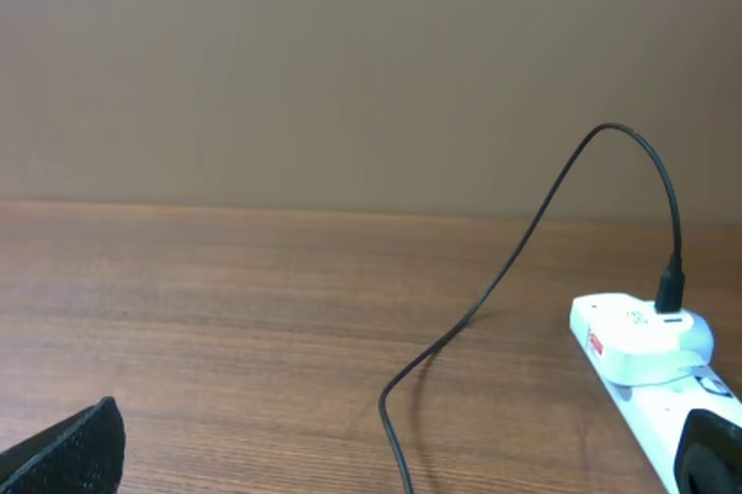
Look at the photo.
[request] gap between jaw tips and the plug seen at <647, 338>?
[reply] 28.3 centimeters.
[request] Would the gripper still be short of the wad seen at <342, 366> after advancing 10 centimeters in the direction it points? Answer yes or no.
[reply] I can't see the wad here.
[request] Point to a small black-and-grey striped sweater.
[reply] I can't find the small black-and-grey striped sweater in this picture.
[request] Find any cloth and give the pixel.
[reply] I can't tell, because I don't see any cloth.
